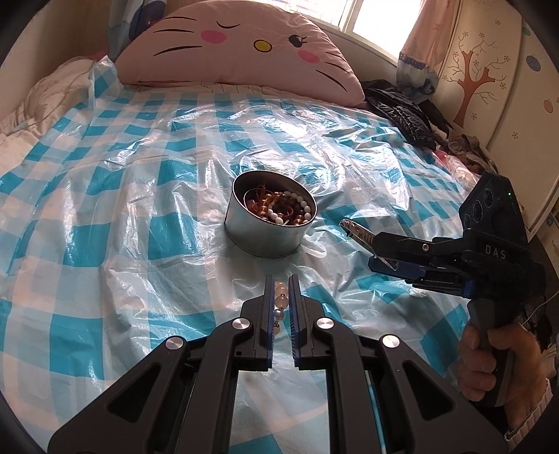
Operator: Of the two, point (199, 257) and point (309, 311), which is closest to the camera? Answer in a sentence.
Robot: Of point (199, 257) and point (309, 311), nearest the camera position is point (309, 311).
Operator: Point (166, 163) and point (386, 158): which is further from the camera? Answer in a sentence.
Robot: From the camera's viewpoint, the farther of point (166, 163) and point (386, 158) is point (386, 158).
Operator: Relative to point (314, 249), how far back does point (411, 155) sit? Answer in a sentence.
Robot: Along the optical axis, point (411, 155) is offset behind point (314, 249) by 429 mm.
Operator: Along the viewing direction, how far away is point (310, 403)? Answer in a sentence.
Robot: In this image, the depth of point (310, 403) is roughly 115 mm.
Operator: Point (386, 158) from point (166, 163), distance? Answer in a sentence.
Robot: Taking depth into account, point (386, 158) and point (166, 163) are 499 mm apart.
